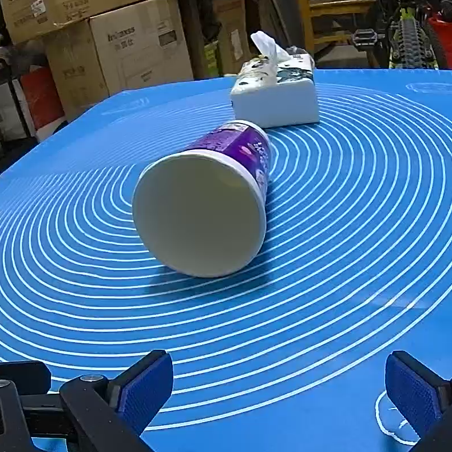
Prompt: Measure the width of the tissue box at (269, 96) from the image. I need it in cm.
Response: 8.7 cm

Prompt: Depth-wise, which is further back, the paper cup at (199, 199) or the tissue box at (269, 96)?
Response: the tissue box

